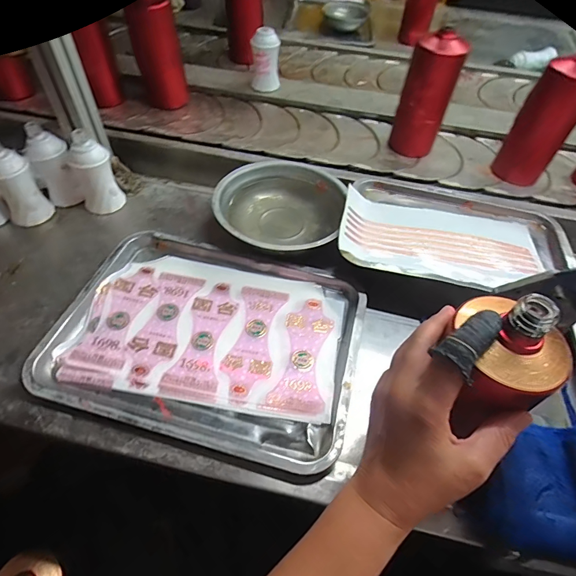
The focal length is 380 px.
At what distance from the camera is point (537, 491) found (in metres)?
0.348

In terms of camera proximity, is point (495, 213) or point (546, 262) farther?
point (495, 213)

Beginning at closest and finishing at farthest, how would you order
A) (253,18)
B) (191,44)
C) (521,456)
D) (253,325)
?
(521,456) < (253,325) < (253,18) < (191,44)

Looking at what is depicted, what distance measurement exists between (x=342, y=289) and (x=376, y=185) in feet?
0.654

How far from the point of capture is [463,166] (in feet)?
2.290

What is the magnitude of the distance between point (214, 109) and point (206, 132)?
92 millimetres

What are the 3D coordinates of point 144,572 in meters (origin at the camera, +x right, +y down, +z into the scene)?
(-0.282, 0.560, 0.751)

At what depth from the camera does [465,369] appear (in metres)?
0.246

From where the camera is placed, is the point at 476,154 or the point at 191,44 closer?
the point at 476,154

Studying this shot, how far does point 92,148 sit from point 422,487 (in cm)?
56.9

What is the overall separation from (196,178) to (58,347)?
1.267ft

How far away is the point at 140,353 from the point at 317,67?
78.4 centimetres

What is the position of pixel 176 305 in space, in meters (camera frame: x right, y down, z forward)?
(-0.143, 0.022, 0.487)

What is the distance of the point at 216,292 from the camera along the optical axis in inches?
19.78

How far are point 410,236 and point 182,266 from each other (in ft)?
1.054

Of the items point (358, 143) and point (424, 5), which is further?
point (424, 5)

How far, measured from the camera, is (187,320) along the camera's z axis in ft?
1.553

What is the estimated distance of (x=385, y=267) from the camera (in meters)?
0.469

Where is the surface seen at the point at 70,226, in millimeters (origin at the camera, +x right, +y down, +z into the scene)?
(-329, -93, 576)

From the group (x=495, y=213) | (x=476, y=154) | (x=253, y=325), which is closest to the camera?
(x=253, y=325)

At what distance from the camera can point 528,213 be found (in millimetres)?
576

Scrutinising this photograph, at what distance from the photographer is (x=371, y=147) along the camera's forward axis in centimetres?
73.1

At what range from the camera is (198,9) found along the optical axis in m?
1.155
